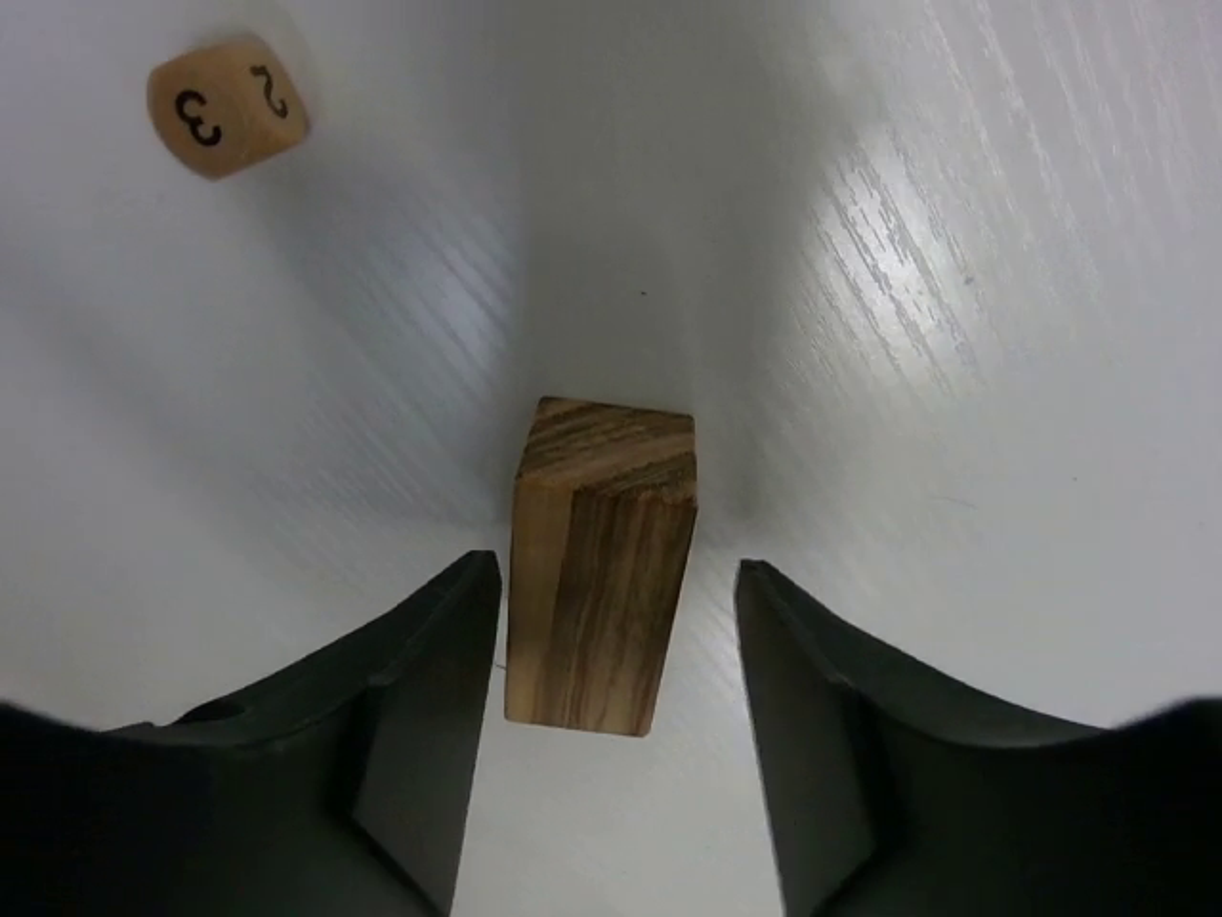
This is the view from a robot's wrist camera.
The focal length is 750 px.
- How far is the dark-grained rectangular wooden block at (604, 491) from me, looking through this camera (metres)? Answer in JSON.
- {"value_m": 0.118}
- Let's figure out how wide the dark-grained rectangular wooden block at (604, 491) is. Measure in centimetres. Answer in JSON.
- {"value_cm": 2.9}
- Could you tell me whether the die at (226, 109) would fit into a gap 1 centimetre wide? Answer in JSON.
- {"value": false}
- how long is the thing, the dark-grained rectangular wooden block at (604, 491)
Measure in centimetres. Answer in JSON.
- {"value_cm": 6.4}
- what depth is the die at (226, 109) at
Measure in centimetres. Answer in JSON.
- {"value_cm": 10.3}
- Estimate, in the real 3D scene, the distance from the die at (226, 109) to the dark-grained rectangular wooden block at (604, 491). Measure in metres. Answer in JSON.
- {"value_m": 0.076}
